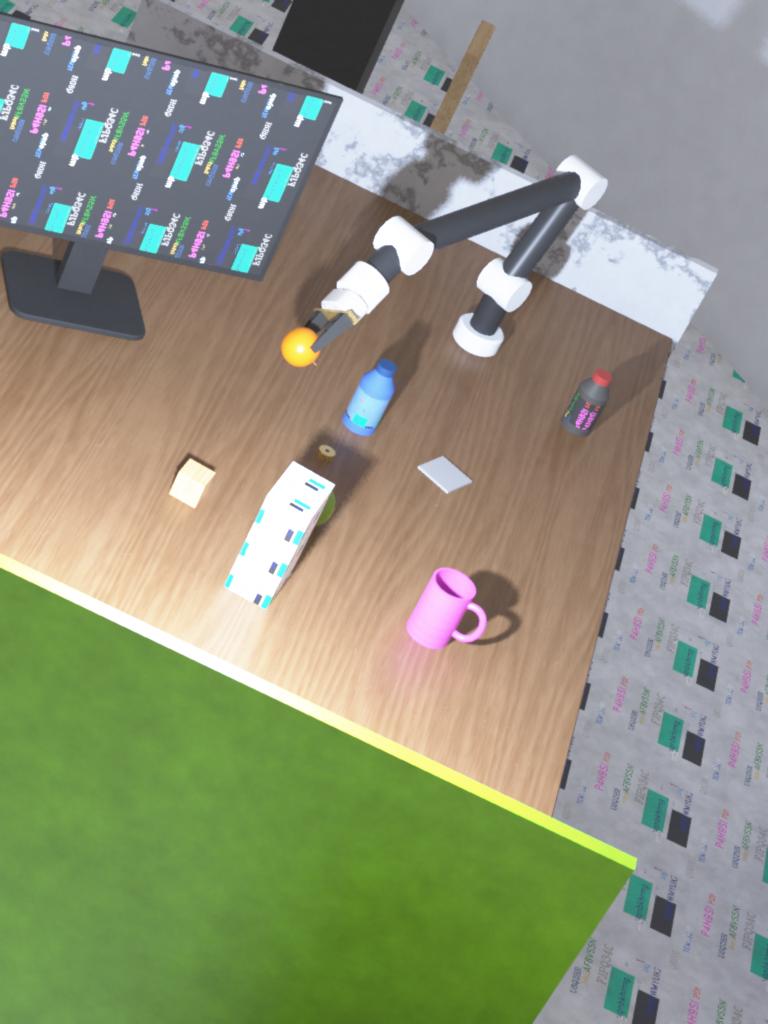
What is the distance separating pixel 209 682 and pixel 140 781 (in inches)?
6.91

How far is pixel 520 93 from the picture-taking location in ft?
23.184

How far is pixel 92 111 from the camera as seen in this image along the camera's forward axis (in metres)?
3.678

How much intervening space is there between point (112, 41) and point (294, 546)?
0.796 m

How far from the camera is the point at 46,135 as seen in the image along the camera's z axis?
12.099 ft

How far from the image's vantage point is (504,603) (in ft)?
12.239

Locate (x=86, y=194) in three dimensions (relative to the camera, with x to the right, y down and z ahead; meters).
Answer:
(-0.449, -0.479, 3.771)

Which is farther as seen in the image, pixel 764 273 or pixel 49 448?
pixel 764 273

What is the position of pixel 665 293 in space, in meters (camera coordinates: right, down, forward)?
(0.509, -0.395, 4.526)

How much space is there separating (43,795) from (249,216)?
1.259 m

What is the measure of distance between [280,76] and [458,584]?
1282mm

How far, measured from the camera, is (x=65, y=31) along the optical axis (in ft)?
11.747

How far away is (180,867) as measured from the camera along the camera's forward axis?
290.9 cm

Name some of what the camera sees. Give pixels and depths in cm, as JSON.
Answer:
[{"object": "bottle", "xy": [370, 399], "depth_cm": 388.5}, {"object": "gear", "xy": [325, 454], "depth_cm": 382.1}]

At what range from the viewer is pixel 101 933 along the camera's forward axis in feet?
9.812

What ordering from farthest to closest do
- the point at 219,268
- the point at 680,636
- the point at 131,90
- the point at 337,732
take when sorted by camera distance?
the point at 680,636 → the point at 219,268 → the point at 131,90 → the point at 337,732

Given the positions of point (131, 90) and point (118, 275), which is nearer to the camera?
point (131, 90)

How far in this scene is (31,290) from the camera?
151.62 inches
